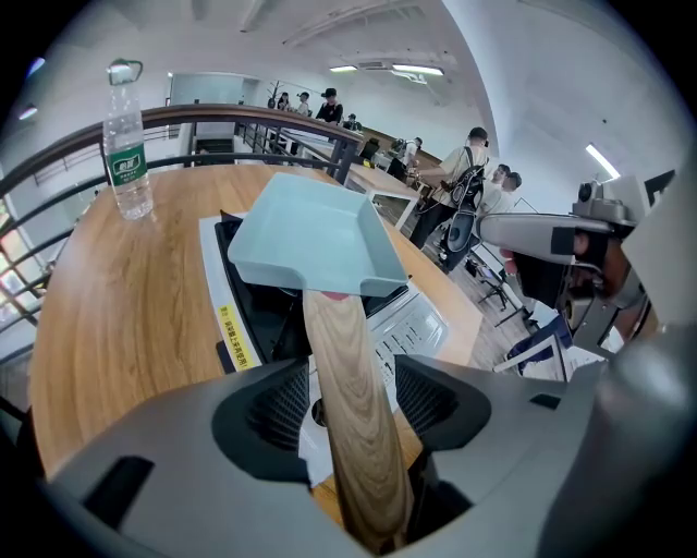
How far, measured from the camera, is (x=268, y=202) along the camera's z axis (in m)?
0.148

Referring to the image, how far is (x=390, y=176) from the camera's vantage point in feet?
5.262

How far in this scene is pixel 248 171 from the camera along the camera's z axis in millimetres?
504

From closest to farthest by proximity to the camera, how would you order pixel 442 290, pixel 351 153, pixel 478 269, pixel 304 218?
pixel 304 218
pixel 442 290
pixel 351 153
pixel 478 269

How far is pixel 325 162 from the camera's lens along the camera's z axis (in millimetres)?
880

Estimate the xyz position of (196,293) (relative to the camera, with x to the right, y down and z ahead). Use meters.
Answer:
(-0.226, 0.024, 0.194)

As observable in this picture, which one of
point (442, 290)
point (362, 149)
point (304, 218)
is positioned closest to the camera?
point (304, 218)

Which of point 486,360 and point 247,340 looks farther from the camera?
point 486,360

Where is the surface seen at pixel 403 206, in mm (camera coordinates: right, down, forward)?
(1268, -1639, 3500)

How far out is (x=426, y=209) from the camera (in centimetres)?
155.7

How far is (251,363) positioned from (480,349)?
2.226m

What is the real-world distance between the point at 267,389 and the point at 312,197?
0.219 meters

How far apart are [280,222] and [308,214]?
0.036 metres

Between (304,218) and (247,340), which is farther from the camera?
(304,218)

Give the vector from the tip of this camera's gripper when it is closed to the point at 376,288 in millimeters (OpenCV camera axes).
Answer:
(15, -45, 23)

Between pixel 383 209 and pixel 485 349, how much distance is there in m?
2.667

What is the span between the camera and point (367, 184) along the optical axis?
105.1 cm

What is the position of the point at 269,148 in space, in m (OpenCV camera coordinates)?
(-1.242, -2.045, 2.064)

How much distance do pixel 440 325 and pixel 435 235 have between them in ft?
10.826

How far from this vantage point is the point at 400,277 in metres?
0.144

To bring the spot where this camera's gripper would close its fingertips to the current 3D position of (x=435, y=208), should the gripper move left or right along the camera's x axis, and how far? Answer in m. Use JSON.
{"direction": "right", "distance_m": 0.868}

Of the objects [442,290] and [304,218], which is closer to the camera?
[304,218]

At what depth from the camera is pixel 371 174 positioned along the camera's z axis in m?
1.238

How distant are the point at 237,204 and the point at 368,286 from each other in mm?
425

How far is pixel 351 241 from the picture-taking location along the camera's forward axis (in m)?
0.172

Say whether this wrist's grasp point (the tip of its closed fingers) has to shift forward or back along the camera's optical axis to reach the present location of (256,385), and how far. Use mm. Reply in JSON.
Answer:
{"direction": "back", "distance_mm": 59}

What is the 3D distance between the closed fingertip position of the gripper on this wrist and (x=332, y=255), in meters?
0.088
